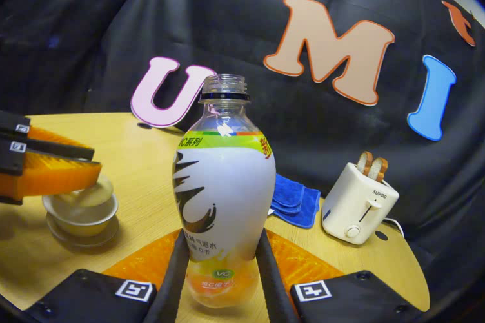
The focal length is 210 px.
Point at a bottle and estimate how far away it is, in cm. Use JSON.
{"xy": [226, 162], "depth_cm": 9.7}
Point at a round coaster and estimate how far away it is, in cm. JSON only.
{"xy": [82, 242], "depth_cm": 18.7}
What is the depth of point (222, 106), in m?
0.111
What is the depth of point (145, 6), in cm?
59.7
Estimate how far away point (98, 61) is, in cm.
68.8
